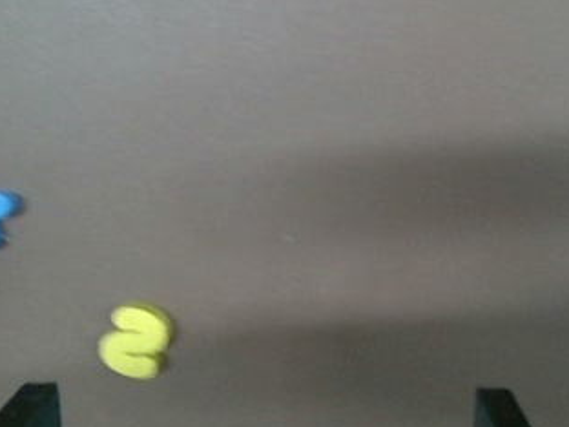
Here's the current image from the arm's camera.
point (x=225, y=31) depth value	23.6 centimeters
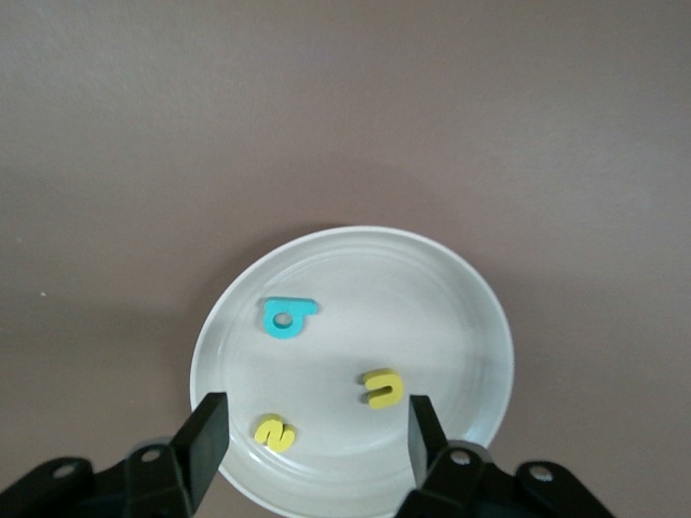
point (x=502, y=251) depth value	27.6 centimeters
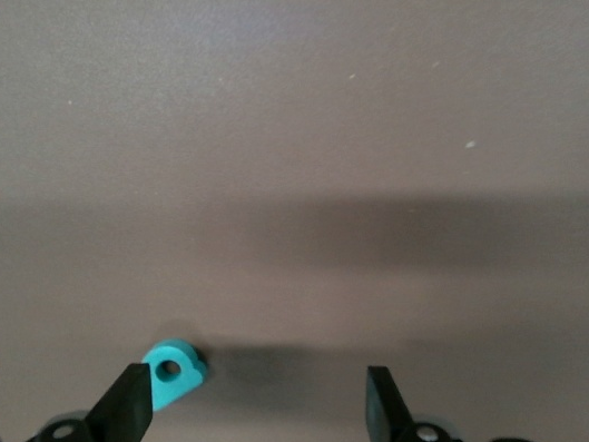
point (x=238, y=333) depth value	18.9 centimeters
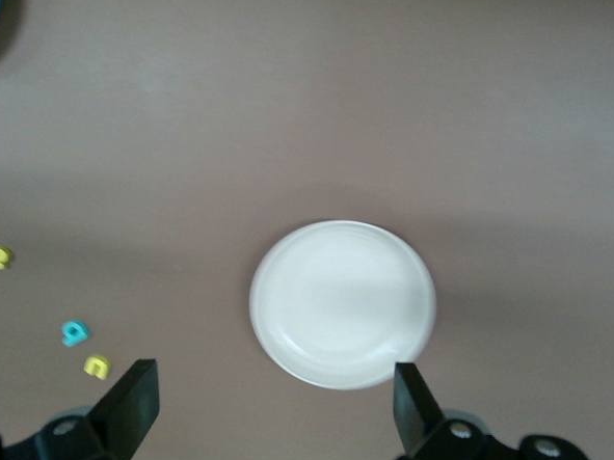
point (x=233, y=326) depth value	48.4 centimeters
